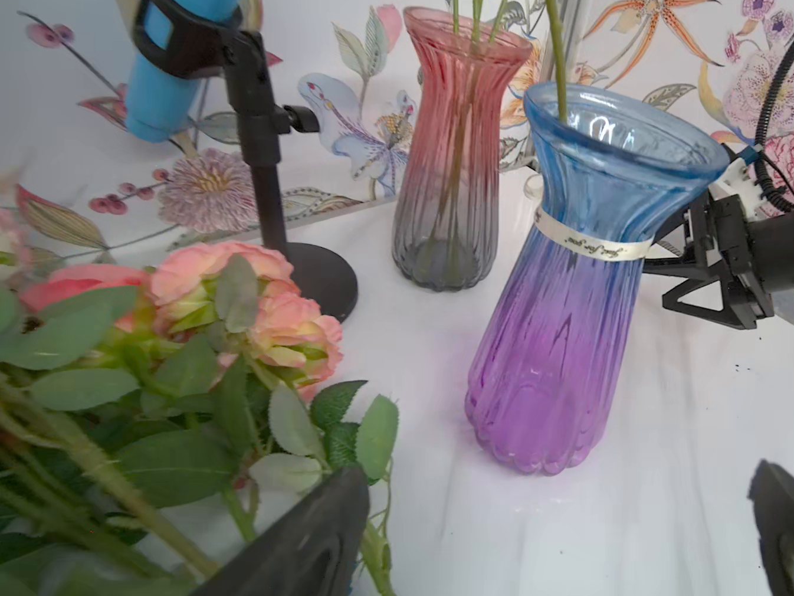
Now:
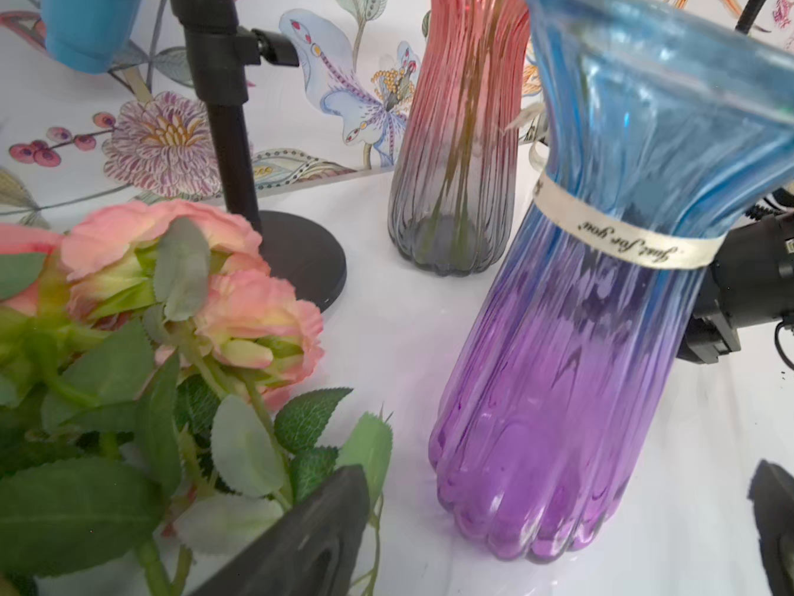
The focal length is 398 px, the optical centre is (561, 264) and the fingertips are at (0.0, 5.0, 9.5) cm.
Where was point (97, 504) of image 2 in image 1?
[193, 461]
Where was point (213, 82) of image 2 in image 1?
[256, 150]
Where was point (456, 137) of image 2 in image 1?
[446, 175]
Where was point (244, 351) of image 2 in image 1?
[284, 354]
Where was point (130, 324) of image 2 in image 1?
[196, 337]
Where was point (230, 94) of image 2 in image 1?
[268, 157]
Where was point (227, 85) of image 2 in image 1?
[266, 151]
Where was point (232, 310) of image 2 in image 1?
[275, 323]
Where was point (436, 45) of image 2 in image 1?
[427, 107]
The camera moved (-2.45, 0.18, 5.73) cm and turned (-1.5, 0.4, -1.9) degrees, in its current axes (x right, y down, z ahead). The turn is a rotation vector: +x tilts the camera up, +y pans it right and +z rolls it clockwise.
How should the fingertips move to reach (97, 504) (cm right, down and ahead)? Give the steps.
Same point in image 1: (193, 461)
Lens distortion: small
With the camera's turn undone = (193, 461) rotated by (1.5, -0.4, 1.9) degrees = (186, 437)
Parallax in x = 186 - 97 = 89 px
Pixels from centre = 186 - 561 = -375 px
Depth = (focal length * move right - pixels from centre * move ahead) / parallax = (398 * (-2.45) - (-375) * 5.73) / 89 = (-975.1 - (-2148.75)) / 89 = 1173.65 / 89 = 13.2 cm
Right of the camera: about -15.5 cm
Down from the camera: about 7.5 cm
From the fingertips = (right, down, depth) - fingertips = (-15.5, 7.5, 13.2) - (0.0, 5.0, 9.5) = (-15.5, 2.5, 3.7) cm
If I closed now, would that point be between the fingertips? no
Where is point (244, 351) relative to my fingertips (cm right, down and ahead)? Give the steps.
Same point in image 1: (284, 354)
Lens distortion: small
With the camera's turn undone = (284, 354) rotated by (1.5, -0.4, 1.9) degrees = (279, 334)
Parallax in x = 279 - 244 = 35 px
Pixels from centre = 279 - 561 = -282 px
Depth = (focal length * move right - pixels from centre * move ahead) / parallax = (398 * (-2.45) - (-282) * 5.73) / 35 = (-975.1 - (-1615.86)) / 35 = 640.76 / 35 = 18.3 cm
Right of the camera: about -14.6 cm
Down from the camera: about 3.8 cm
From the fingertips = (right, down, depth) - fingertips = (-14.6, 3.8, 18.3) - (0.0, 5.0, 9.5) = (-14.6, -1.2, 8.8) cm
If I closed now, would that point be between the fingertips? no
